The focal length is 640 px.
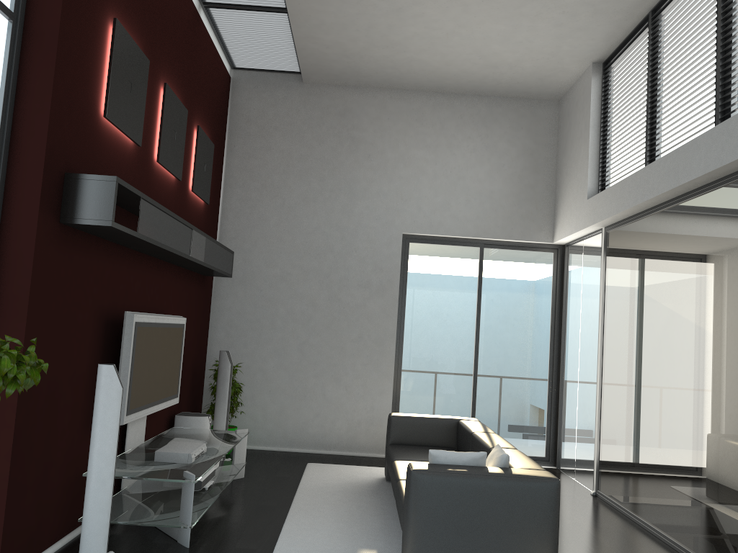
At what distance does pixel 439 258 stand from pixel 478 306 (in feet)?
2.48

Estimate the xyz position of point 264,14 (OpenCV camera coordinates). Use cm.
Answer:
(-106, -266, 648)

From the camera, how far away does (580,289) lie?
7.22m

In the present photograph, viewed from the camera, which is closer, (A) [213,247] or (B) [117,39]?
(B) [117,39]

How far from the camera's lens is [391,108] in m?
7.94

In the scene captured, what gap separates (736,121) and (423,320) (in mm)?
4389

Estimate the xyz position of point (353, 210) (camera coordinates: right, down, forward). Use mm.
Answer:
(-190, -808, 7827)

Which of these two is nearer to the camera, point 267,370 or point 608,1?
point 608,1

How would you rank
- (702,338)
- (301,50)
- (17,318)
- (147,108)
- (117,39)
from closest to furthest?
1. (17,318)
2. (117,39)
3. (702,338)
4. (147,108)
5. (301,50)

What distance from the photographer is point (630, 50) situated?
6138 millimetres

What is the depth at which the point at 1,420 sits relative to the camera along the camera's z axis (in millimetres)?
3395

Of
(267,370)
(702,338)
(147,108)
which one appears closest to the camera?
(702,338)

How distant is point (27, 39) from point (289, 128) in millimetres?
4452

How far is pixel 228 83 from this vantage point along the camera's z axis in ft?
25.6

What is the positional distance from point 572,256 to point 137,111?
5.11 m

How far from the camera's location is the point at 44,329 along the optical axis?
3.65 meters

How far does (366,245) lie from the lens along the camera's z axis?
7.79 meters

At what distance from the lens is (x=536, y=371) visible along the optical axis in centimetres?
782

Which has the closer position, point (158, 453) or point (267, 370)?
point (158, 453)

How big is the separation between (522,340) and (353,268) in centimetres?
226

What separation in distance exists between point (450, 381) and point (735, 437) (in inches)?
154

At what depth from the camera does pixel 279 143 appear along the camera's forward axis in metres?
7.88

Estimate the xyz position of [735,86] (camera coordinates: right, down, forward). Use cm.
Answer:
(252, -131, 440)
